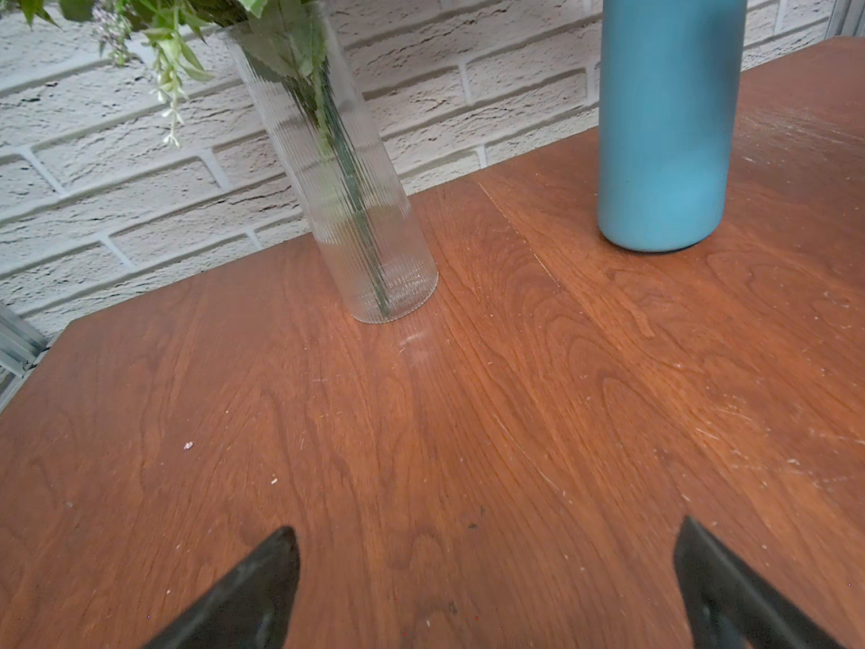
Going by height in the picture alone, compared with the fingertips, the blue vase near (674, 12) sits higher.
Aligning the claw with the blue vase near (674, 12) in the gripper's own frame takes 10.7cm right and 13.8cm up.
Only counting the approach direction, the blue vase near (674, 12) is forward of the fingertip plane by 21.1cm.
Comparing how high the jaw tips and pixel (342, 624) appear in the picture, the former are higher.
